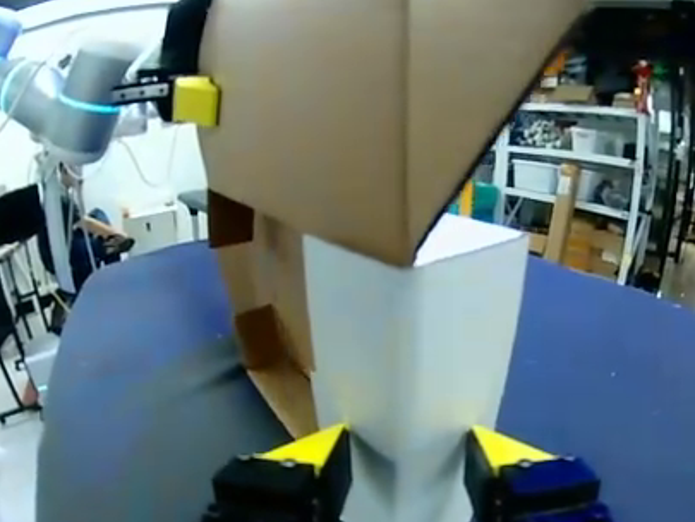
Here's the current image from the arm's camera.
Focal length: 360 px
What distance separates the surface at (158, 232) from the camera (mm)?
~2533 mm
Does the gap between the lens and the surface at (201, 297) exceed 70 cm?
no
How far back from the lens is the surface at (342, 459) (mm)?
~97 mm
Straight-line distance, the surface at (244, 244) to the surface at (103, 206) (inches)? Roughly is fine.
~122 in
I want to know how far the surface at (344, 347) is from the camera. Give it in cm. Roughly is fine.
~10 cm
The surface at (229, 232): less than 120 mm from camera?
no
